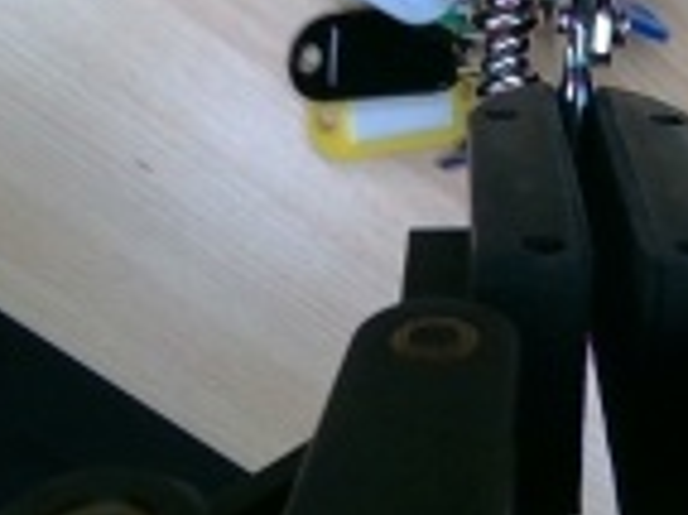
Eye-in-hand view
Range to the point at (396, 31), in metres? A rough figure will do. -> It's 0.24 metres away.
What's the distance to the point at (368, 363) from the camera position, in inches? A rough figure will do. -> Close to 3 inches.
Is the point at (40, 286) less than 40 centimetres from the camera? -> Yes
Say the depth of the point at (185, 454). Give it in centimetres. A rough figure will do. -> I'd estimate 30 centimetres.
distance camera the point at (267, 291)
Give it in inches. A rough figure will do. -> Roughly 11 inches from the viewpoint.
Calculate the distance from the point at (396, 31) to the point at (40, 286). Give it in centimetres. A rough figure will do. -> My estimate is 11 centimetres.
